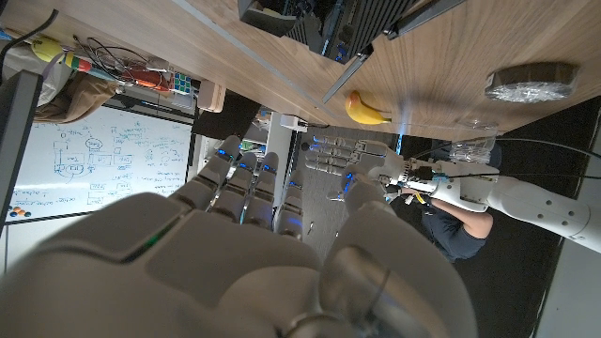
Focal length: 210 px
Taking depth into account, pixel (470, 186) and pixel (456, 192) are 1 inch apart.
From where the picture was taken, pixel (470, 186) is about 15 inches away.
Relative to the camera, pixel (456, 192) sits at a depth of 16 inches.
